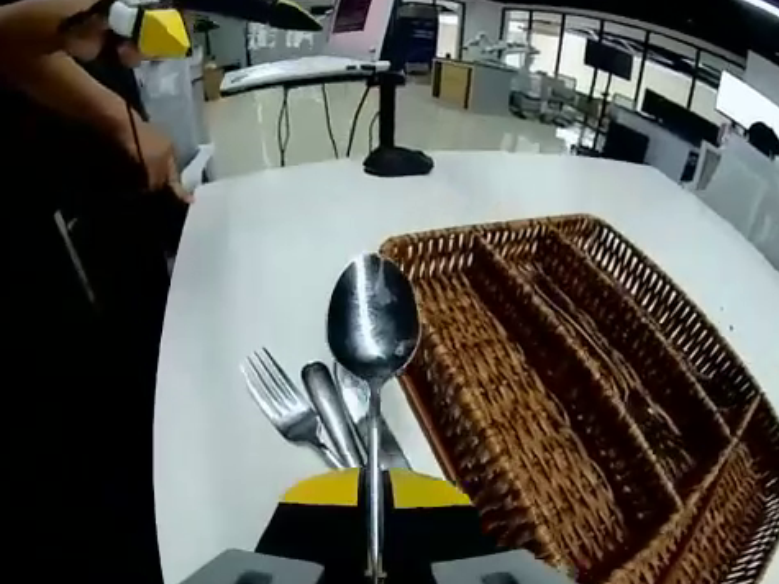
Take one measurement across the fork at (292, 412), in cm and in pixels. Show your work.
Physical span ≈ 2.5 cm
Opposite edges: (275, 426), (307, 402)
Apparent span = sqrt((307 - 275)^2 + (426 - 402)^2) = 40 px
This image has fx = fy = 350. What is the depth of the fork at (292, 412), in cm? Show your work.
Depth = focal length * physical span / apparent span = 350 * 2.5 / 40 = 21.9 cm
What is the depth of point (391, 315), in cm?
16.1
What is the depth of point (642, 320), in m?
0.204
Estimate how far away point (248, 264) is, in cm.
31.5
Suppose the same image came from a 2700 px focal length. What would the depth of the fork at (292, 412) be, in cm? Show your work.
Depth = focal length * physical span / apparent span = 2700 * 2.5 / 40 = 168.8 cm
